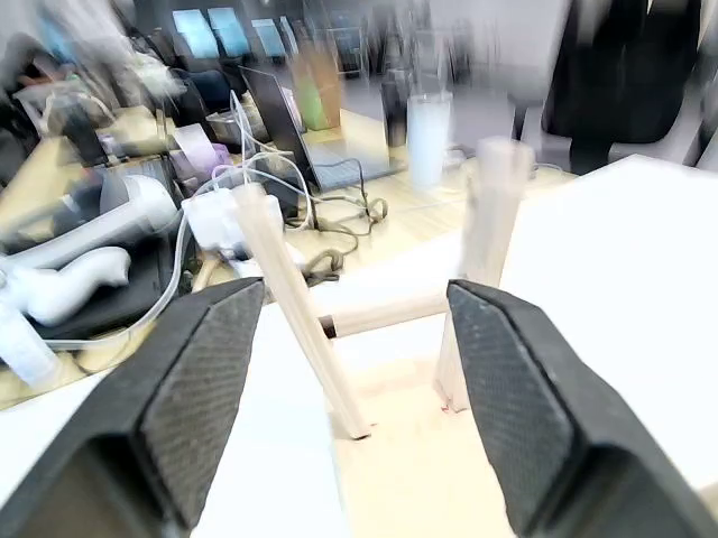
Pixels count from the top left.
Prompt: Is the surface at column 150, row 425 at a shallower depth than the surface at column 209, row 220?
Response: Yes.

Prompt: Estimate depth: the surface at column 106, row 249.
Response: 19.1 in.

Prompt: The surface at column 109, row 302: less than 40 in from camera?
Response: Yes.

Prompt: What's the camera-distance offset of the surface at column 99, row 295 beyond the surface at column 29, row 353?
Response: 4.4 in.

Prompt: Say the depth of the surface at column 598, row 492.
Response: 1.9 in.

